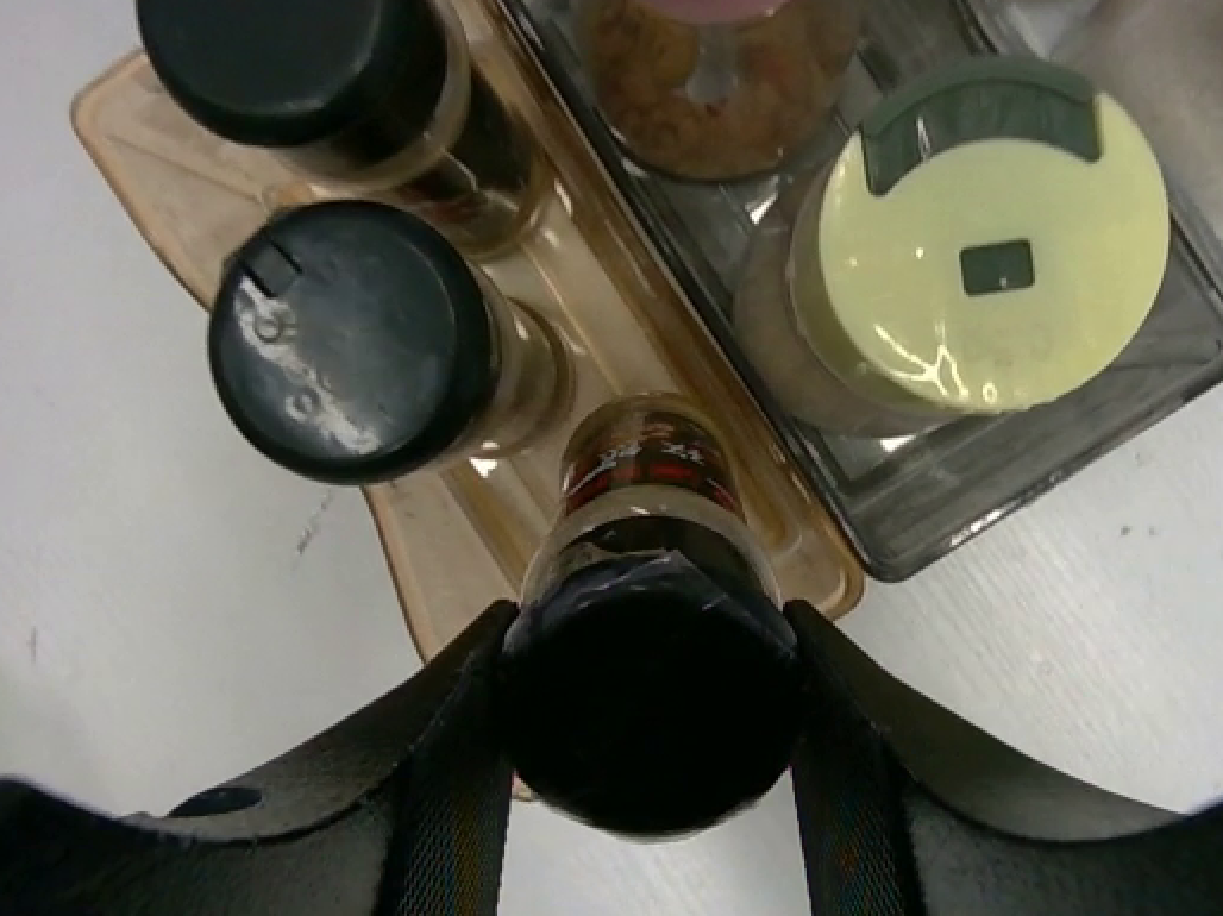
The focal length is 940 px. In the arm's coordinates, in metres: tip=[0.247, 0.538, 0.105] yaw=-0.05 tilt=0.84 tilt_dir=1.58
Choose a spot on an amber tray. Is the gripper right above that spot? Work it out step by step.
Amber tray: at (462, 529)
Going straight down, the gripper lands at: (655, 596)
Offset right in the picture ≈ -0.056 m
Offset up in the picture ≈ 0.002 m
Picture right, in the arm's axes = (cos(yaw), sin(yaw)) = (cos(-0.05), sin(-0.05)) = (0.999, -0.050)
Picture up, in the arm's axes = (-sin(yaw), cos(yaw)) = (0.050, 0.999)
Move = offset right × picture right + offset up × picture up = -0.056 × (0.999, -0.050) + 0.002 × (0.050, 0.999) = (-0.056, 0.005) m
Goal = tip + move = (0.247, 0.538) + (-0.056, 0.005) = (0.191, 0.543) m
Length of the move = √((-0.056)² + 0.005²) = 0.056 m
Lined up (within 0.02 m)? 0.056 ≥ 0.02, so no
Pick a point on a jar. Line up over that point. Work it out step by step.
Jar: at (298, 34)
Going straight down, the gripper lands at: (655, 596)
Offset right in the picture ≈ -0.046 m
Offset up in the picture ≈ 0.079 m
Picture right, in the arm's axes = (cos(yaw), sin(yaw)) = (cos(-0.05), sin(-0.05)) = (0.999, -0.050)
Picture up, in the arm's axes = (-sin(yaw), cos(yaw)) = (0.050, 0.999)
Move = offset right × picture right + offset up × picture up = -0.046 × (0.999, -0.050) + 0.079 × (0.050, 0.999) = (-0.042, 0.081) m
Goal = tip + move = (0.247, 0.538) + (-0.042, 0.081) = (0.205, 0.619) m
Length of the move = √((-0.042)² + 0.081²) = 0.091 m
Lined up to begin with (within 0.02 m)? 0.091 ≥ 0.02, so no
